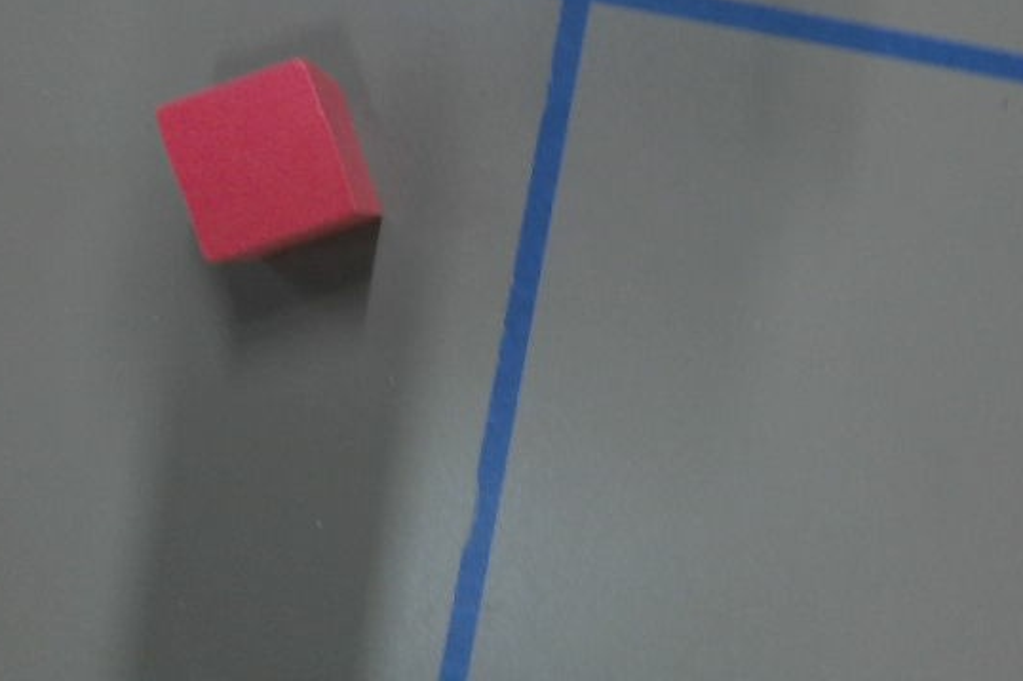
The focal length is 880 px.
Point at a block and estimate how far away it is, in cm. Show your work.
Position in the image: (265, 153)
Endpoints: (240, 78), (295, 244)
Size in the image = √((295 − 240)² + (244 − 78)²) = 175 px
Real size ≈ 5.4 cm
Distance from the camera = focal length × real size ÷ size in the image = 880 × 5.4 ÷ 175 = 27.2 cm
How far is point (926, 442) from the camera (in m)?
0.326
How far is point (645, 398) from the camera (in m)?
0.325
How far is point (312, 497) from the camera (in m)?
0.324
